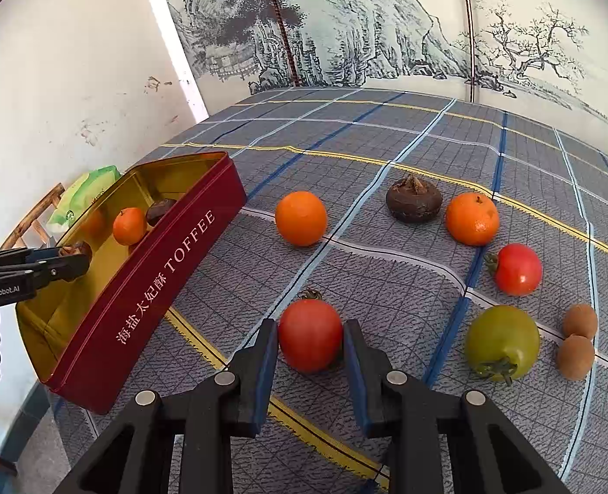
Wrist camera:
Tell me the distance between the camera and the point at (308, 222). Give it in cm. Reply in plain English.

16.9 cm.

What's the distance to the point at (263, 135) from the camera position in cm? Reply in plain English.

Looks like 37.9 cm.

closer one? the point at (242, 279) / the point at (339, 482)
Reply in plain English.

Going with the point at (339, 482).

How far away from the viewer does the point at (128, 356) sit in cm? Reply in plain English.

Roughly 13.8 cm.

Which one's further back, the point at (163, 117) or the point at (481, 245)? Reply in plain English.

I'd go with the point at (163, 117).

